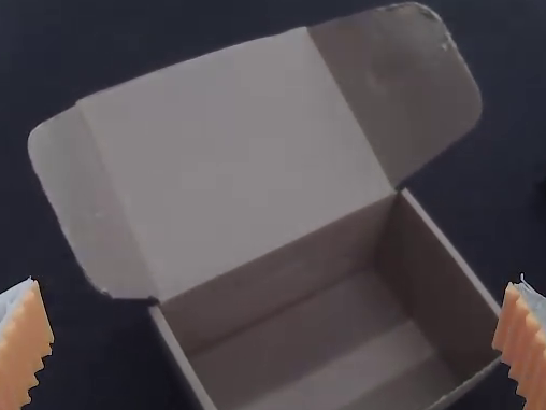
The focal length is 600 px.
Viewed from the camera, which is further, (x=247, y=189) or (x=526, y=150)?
(x=526, y=150)

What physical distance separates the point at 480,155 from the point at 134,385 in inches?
14.17

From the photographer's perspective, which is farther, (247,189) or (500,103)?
(500,103)

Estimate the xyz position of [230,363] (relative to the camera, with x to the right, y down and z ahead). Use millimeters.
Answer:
(-29, 107, 390)

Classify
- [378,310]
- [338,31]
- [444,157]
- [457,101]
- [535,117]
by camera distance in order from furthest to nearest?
[535,117] → [444,157] → [378,310] → [338,31] → [457,101]

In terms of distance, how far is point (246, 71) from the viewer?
0.363 meters

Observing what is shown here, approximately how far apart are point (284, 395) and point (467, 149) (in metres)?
0.285

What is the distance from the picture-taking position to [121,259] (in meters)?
0.283

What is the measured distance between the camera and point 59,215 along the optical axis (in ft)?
0.767

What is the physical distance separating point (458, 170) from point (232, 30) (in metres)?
0.274

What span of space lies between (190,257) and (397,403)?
0.175 meters

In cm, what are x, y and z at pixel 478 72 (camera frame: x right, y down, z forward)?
(22.1, -14.2, 59.0)

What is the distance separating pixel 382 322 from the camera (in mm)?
414

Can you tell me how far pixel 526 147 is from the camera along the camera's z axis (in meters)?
0.529

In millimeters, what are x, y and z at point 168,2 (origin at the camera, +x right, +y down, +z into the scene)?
(-119, -229, 630)

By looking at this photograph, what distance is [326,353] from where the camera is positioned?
0.398 meters

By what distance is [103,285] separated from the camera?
0.791 ft

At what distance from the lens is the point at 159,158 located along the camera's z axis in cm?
33.6

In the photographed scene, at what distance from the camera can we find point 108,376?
1.236 ft

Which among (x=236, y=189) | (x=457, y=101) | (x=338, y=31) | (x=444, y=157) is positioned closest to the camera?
(x=457, y=101)

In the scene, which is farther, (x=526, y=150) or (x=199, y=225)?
(x=526, y=150)

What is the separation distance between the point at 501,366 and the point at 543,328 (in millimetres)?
317

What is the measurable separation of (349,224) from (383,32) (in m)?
0.121
